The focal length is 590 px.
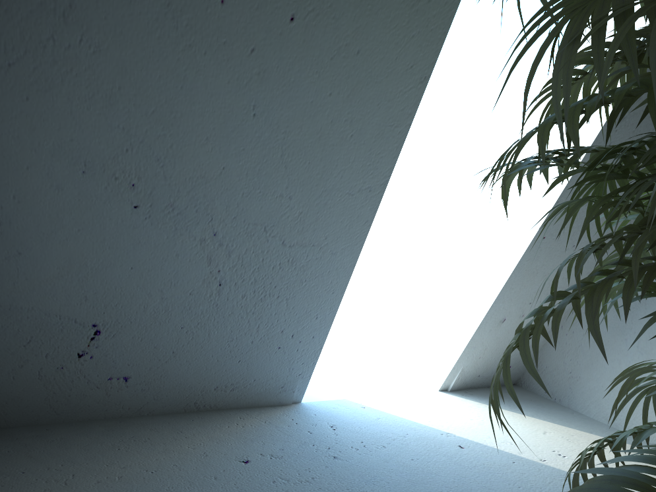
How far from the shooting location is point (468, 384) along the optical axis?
270cm

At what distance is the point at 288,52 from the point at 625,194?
948 millimetres

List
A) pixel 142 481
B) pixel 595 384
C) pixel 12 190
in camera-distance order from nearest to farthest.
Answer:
pixel 12 190 → pixel 142 481 → pixel 595 384

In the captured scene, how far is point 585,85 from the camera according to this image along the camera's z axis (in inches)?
36.6

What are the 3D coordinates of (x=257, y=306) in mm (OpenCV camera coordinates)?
(-235, 202, 1955)

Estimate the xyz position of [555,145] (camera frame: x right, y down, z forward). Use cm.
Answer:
(79, -35, 203)

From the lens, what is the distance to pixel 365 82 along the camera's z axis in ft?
4.93

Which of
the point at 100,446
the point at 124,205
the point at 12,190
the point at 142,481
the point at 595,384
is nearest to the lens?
the point at 12,190

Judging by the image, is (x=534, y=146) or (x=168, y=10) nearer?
(x=168, y=10)

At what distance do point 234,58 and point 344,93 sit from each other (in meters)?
0.30

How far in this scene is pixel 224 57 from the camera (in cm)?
136

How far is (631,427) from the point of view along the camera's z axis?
7.31 ft

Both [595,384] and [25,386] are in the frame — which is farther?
[595,384]

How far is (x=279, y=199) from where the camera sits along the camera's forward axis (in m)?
1.68

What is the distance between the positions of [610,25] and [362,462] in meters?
1.58

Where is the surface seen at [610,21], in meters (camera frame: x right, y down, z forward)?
(0.88, -0.70, 1.82)

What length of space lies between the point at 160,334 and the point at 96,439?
0.42 metres

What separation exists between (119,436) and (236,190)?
0.99 meters

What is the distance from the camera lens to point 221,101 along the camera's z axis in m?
1.43

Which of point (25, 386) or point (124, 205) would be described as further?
point (25, 386)

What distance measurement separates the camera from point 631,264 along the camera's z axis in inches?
27.1

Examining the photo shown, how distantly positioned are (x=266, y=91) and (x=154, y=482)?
3.72 feet

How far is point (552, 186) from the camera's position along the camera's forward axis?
804 mm
